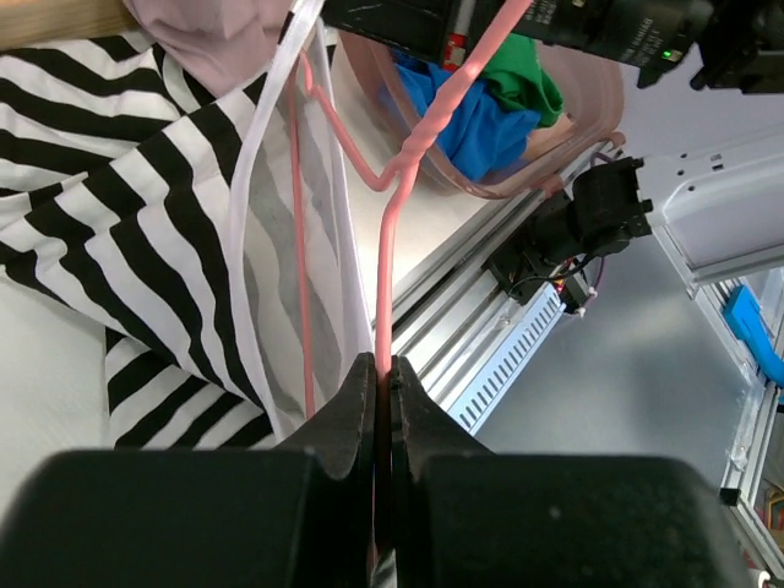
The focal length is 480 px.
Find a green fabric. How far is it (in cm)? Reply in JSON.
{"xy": [518, 82], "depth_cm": 54.8}
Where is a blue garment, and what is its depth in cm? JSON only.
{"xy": [483, 140], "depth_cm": 50.3}
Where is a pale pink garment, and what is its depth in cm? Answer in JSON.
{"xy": [218, 39], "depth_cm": 37.9}
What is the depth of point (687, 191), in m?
0.452
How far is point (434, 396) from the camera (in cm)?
47.0
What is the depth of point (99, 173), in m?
0.324
